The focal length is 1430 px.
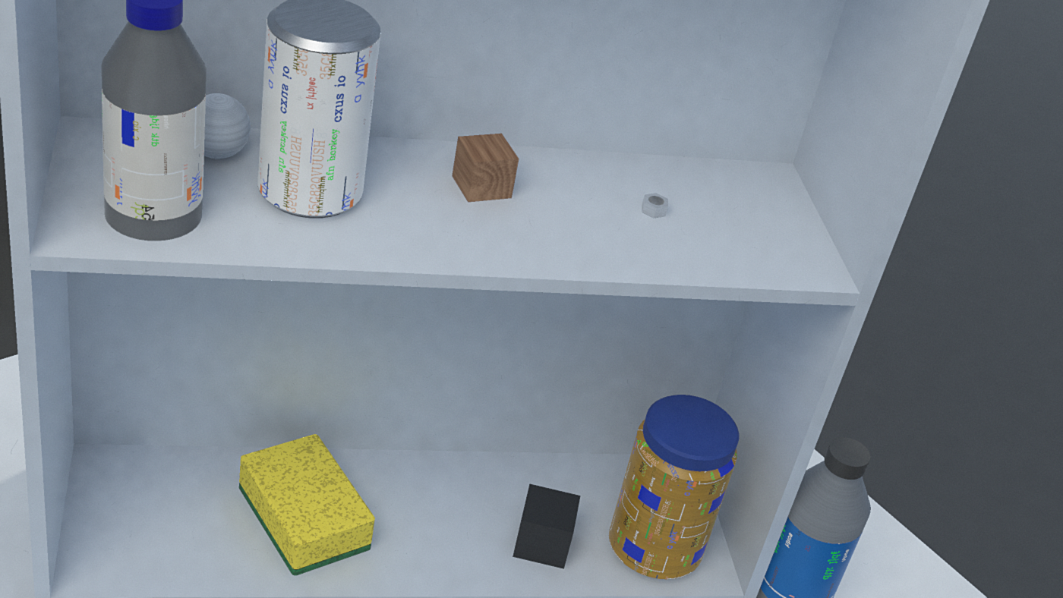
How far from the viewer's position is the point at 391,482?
113.0cm

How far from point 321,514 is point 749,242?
36.9 centimetres

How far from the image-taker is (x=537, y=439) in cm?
117.5

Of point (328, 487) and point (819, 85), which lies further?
point (328, 487)

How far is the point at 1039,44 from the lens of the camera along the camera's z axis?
408.7 cm

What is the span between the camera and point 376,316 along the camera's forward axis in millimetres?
1070

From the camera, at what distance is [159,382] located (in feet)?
3.547

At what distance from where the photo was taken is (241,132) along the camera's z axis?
90.3 cm

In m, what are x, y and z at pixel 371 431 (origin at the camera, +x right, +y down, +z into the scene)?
(-0.128, 0.106, 1.143)

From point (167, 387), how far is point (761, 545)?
0.463 metres

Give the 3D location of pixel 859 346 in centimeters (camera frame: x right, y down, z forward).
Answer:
(64.0, 9.3, 279.7)

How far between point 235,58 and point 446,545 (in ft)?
1.315

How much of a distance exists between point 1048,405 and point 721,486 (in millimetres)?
1907

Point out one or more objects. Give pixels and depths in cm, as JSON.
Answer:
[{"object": "bottle", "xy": [821, 526], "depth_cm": 102.9}, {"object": "block", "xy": [484, 167], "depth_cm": 91.5}]

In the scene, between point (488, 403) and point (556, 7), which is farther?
point (488, 403)

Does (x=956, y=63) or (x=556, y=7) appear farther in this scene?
(x=556, y=7)

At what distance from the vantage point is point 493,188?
3.048 feet

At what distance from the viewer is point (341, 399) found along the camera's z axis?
1.117m
